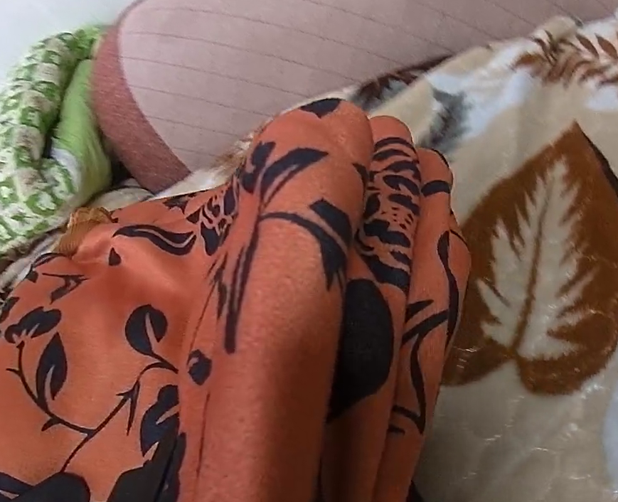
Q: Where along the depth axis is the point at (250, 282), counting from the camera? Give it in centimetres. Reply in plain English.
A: 7.5 cm or so.
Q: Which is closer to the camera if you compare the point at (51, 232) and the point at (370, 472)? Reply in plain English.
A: The point at (370, 472) is closer to the camera.
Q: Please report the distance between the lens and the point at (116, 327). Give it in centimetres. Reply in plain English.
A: It's roughly 16.3 cm from the lens.
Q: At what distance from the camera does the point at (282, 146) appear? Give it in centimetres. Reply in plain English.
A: Around 9.5 cm.
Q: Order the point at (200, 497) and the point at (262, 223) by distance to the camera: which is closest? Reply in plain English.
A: I'd say the point at (200, 497).
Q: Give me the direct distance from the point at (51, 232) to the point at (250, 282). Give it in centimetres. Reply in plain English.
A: Somewhere around 51.2 cm.
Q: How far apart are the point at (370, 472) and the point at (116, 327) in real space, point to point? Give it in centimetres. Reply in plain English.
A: About 12.7 cm apart.
